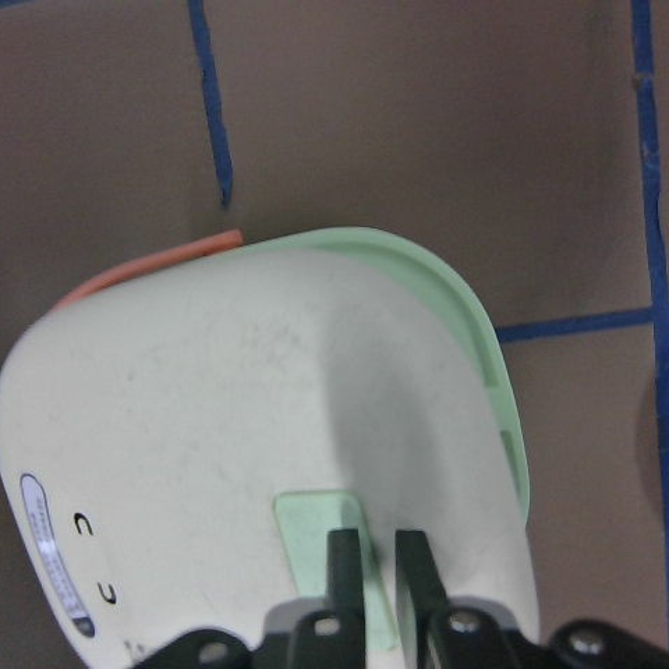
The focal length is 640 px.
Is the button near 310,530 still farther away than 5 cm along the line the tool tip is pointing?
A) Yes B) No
B
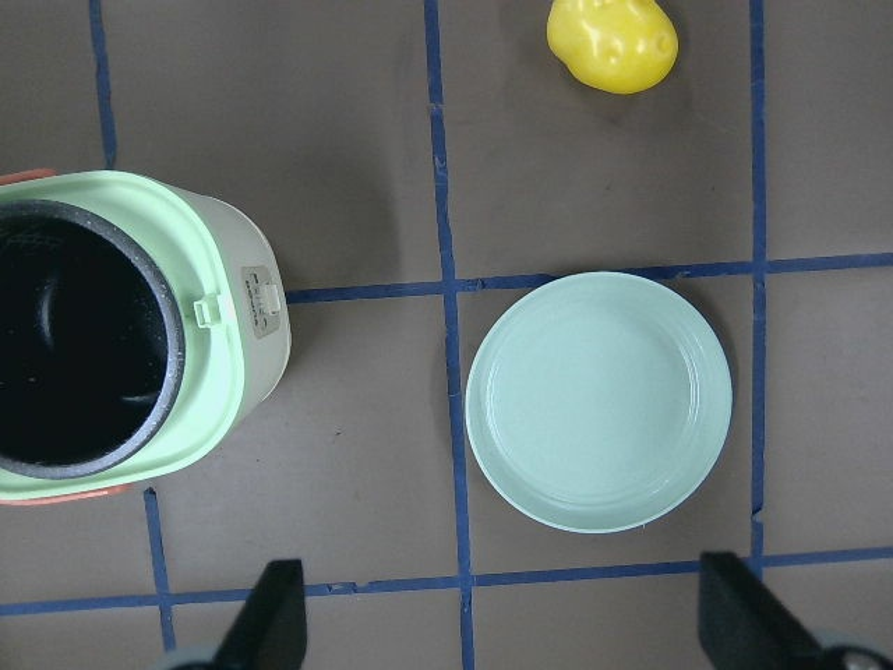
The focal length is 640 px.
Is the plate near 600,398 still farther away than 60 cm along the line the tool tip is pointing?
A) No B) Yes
A
